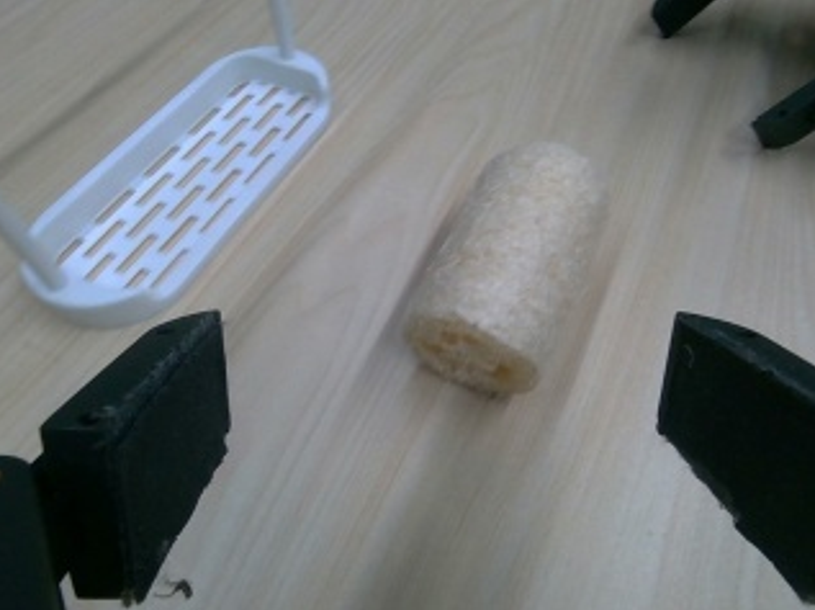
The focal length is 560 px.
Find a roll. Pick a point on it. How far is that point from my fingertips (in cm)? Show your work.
Where the fingertips would meet: at (443, 343), depth ~ 11.4 cm
Roll: at (512, 268), depth ~ 16.7 cm
Ahead = object depth - fingertip depth = 16.7 - 11.4 = 5.3 cm
Right of the fingertips ~ 2.5 cm
Down from the fingertips ~ -1.9 cm
Straight-line distance = sqrt(ahead**2 + right**2 + down**2) = sqrt(5.3**2 + 2.5**2 + (-1.9)**2) = 6.2 cm
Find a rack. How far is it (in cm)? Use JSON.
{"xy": [176, 186], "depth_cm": 25.1}
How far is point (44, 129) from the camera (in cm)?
27.8
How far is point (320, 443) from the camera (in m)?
0.186
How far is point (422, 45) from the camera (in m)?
0.310
